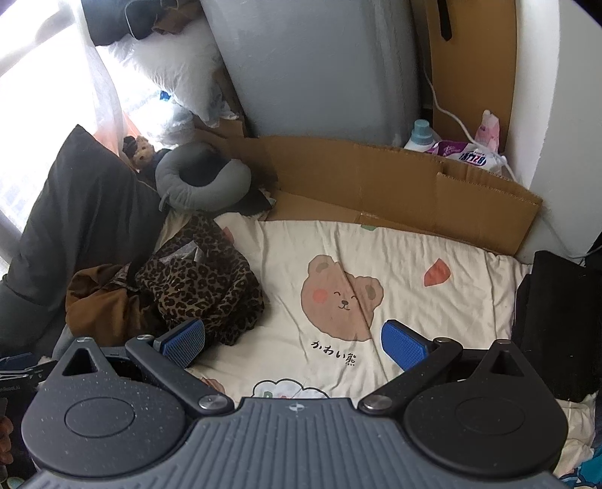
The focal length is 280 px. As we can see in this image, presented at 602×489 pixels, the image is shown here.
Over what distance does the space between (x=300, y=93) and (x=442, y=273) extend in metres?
0.542

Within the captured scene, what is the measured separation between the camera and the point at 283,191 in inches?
35.63

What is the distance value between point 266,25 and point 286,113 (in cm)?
24.9

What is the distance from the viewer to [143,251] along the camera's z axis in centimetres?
75.2

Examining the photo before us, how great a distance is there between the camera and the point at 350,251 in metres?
0.688

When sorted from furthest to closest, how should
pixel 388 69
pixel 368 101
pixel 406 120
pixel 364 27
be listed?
1. pixel 406 120
2. pixel 368 101
3. pixel 388 69
4. pixel 364 27

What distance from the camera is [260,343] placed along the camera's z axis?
601mm

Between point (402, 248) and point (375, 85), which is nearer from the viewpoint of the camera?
point (375, 85)

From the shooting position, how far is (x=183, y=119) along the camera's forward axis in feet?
2.317

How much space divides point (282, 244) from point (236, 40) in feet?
1.840

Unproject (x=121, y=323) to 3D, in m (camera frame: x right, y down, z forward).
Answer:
(-0.419, 0.157, 0.548)

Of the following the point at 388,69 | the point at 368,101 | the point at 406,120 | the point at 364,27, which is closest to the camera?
the point at 364,27

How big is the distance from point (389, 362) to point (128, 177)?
85.0 centimetres

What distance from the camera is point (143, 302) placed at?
0.622 m

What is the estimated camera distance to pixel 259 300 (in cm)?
62.7

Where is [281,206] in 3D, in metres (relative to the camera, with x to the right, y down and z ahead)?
(-0.056, -0.157, 0.865)

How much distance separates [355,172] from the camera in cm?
67.1

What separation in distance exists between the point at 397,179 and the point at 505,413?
632 mm

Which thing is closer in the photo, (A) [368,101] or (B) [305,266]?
(A) [368,101]

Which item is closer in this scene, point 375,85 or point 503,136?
point 375,85

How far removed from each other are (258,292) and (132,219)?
449mm

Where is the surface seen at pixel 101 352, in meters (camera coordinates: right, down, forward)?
(-0.066, 0.032, 0.071)

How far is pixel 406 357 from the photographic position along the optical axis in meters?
0.108
